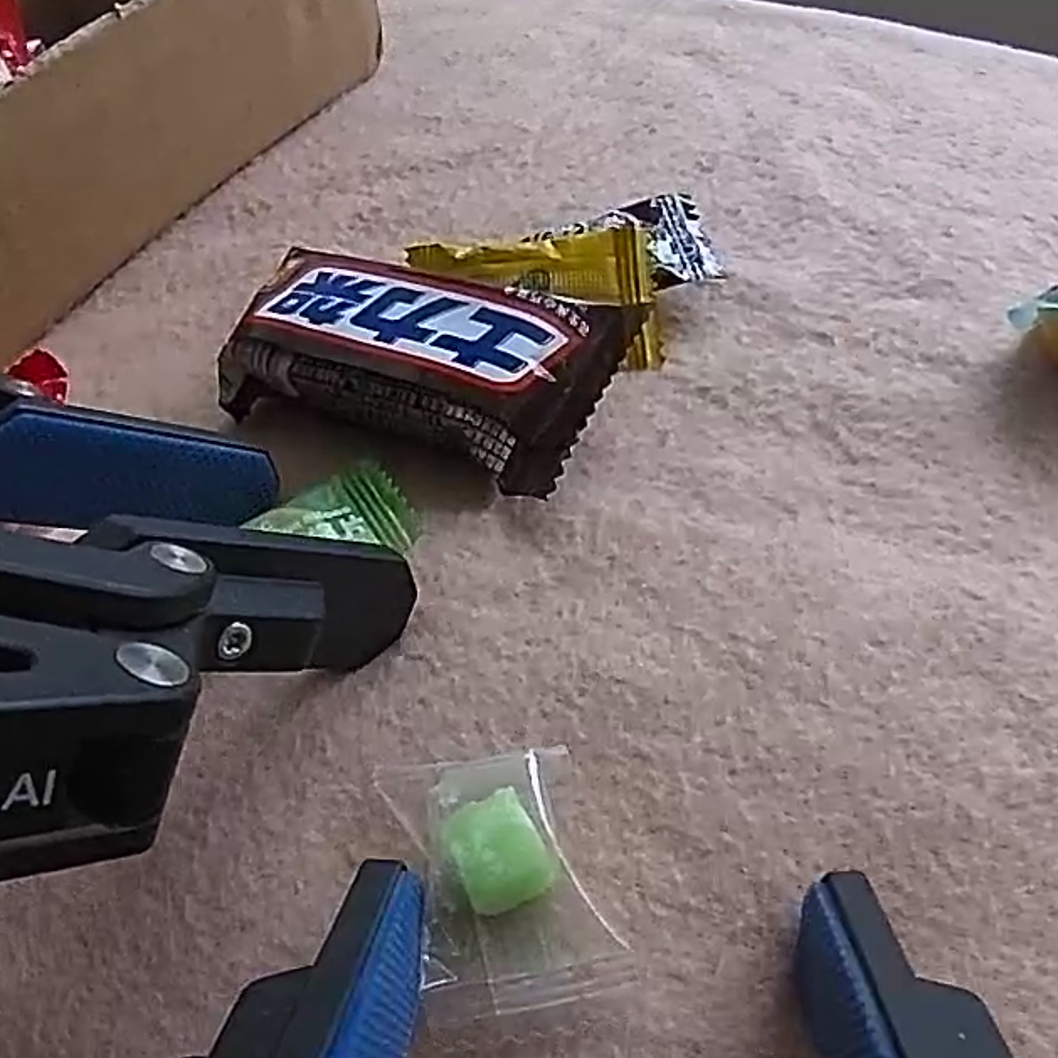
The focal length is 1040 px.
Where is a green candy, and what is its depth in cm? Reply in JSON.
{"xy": [497, 853], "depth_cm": 12.3}
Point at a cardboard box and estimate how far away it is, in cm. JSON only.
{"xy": [207, 26], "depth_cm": 21.1}
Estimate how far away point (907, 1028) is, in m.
0.09
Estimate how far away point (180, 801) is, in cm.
13.8
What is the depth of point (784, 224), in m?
0.21
